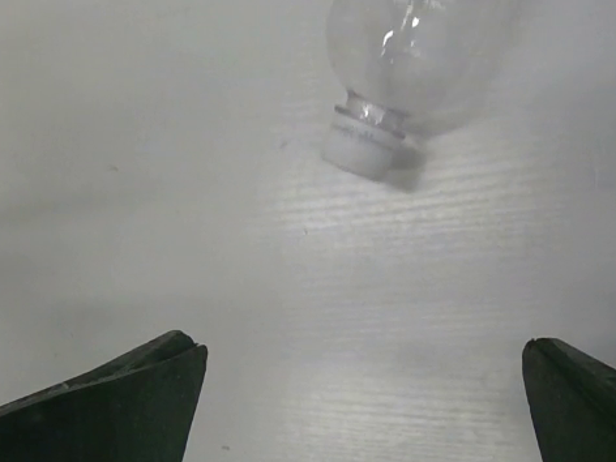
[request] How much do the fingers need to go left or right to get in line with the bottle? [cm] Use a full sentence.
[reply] The left/right displacement of the bottle relative to the tool tip is 2.6 centimeters right.
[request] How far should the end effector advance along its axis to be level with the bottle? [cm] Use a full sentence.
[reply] To be level with the bottle, the gripper must still advance 17.8 centimeters.
